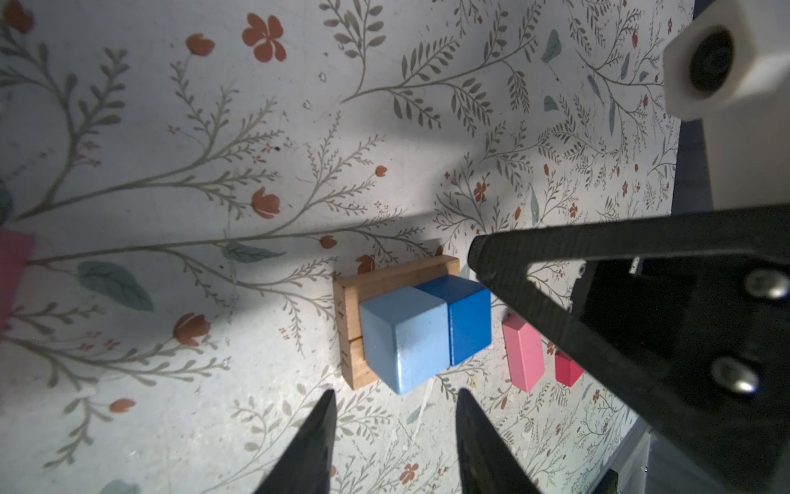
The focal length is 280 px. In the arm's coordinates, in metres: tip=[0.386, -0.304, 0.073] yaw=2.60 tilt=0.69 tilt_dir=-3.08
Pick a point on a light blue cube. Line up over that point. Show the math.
Light blue cube: pixel (403, 338)
Where the gripper would land: (329, 345)
Offset right in the picture ≈ 0.014 m
Offset up in the picture ≈ 0.015 m
Picture right, in the arm's axes = (cos(yaw), sin(yaw)) = (cos(2.60), sin(2.60)) = (-0.857, 0.516)
Picture up, in the arm's axes = (-sin(yaw), cos(yaw)) = (-0.516, -0.857)
Move = offset right × picture right + offset up × picture up = 0.014 × (-0.857, 0.516) + 0.015 × (-0.516, -0.857) = (-0.020, -0.006) m
Goal = tip + move = (0.386, -0.304) + (-0.020, -0.006) = (0.366, -0.310) m
Length of the move = √((-0.020)² + (-0.006)²) = 0.021 m
Lined up before moving (within 0.02 m)? 0.021 ≥ 0.02, so no
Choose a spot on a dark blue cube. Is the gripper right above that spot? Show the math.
Dark blue cube: pixel (468, 320)
Where the gripper would land: (329, 345)
Offset right in the picture ≈ 0.052 m
Offset up in the picture ≈ 0.015 m
Picture right, in the arm's axes = (cos(yaw), sin(yaw)) = (cos(2.60), sin(2.60)) = (-0.857, 0.516)
Picture up, in the arm's axes = (-sin(yaw), cos(yaw)) = (-0.516, -0.857)
Move = offset right × picture right + offset up × picture up = 0.052 × (-0.857, 0.516) + 0.015 × (-0.516, -0.857) = (-0.052, 0.014) m
Goal = tip + move = (0.386, -0.304) + (-0.052, 0.014) = (0.334, -0.290) m
Length of the move = √((-0.052)² + 0.014²) = 0.054 m
Lined up (within 0.02 m)? 0.054 ≥ 0.02, so no
